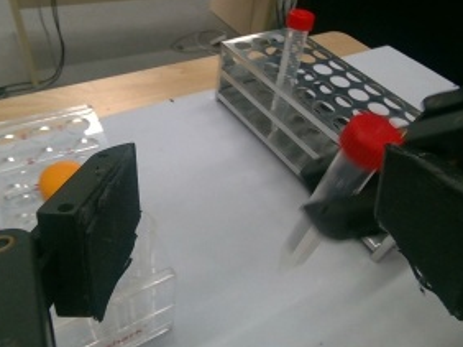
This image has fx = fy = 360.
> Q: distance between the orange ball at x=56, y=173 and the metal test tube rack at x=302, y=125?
22 cm.
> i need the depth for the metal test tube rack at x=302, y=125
32 cm.
